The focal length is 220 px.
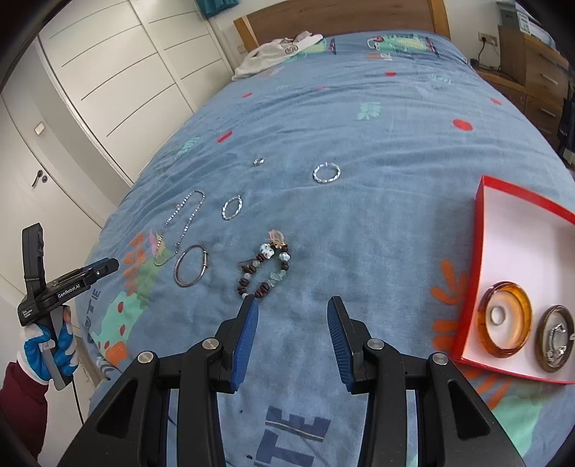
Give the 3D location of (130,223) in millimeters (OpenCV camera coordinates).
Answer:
(-424, -55, 467)

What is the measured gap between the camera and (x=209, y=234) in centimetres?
32.2

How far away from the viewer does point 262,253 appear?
0.849ft

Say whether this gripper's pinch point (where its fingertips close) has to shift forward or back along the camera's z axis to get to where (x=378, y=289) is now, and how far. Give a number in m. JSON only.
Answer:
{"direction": "forward", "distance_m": 0.065}

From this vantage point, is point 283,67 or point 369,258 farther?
point 283,67

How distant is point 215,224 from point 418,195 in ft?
0.952

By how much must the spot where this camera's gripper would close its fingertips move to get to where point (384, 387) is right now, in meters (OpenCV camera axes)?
(0.027, 0.008, -0.075)

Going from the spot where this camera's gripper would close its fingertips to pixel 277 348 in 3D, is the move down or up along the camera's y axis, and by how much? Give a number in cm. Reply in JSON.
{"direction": "down", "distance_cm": 6.4}

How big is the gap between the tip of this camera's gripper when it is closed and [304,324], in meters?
0.085

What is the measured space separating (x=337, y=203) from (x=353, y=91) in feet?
1.375

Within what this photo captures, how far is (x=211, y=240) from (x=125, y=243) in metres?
0.298

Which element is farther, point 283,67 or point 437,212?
point 283,67

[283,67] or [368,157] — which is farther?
[283,67]

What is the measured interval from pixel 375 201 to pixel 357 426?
239 millimetres

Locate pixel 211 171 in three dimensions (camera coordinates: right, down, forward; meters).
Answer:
(-0.163, -0.147, 0.409)

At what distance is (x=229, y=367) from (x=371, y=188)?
25.6cm

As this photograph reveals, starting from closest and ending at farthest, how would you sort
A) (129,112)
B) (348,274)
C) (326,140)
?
(348,274), (326,140), (129,112)

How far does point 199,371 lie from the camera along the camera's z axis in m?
0.061

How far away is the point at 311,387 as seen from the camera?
0.169m

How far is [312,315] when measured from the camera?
20.5 centimetres

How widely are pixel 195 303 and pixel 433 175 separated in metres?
0.364

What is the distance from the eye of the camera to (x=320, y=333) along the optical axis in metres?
0.193

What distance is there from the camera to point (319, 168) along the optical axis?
1.023 feet

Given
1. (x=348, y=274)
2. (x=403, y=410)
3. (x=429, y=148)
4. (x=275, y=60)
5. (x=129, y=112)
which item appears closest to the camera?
(x=403, y=410)

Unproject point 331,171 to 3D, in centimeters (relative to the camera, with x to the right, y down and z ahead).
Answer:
(5.5, -10.4, 29.9)

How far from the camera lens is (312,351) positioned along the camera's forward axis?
0.186 meters

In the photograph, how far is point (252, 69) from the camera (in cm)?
102.2
